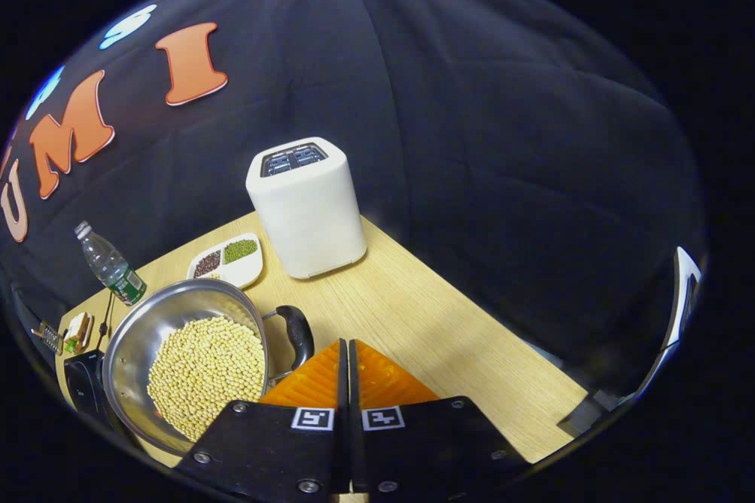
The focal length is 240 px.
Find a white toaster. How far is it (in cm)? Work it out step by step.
Location: (307, 205)
Edges: (261, 222), (355, 191)
Span in pixels = sqrt((355 - 261)^2 + (222 - 191)^2) = 99 px
True span: about 11.5 cm
Depth = focal length * true span / span in pixels = 240 * 11.5 / 99 = 27.9 cm
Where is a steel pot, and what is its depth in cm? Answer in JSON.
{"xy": [163, 323], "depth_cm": 25.5}
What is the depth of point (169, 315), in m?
0.262
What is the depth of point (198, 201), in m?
0.568
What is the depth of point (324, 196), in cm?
26.0
